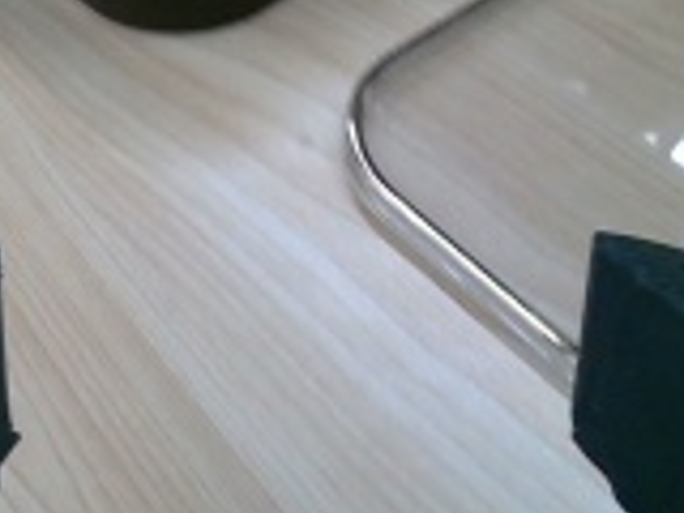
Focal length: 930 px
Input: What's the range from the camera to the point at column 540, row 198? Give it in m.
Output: 0.265 m
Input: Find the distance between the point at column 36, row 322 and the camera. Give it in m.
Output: 0.234 m
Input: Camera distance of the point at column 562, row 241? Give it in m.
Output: 0.258 m
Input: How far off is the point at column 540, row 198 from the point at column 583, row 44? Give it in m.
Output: 0.064 m
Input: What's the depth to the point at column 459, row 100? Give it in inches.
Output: 11.2 in
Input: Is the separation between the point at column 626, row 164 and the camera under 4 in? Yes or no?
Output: no
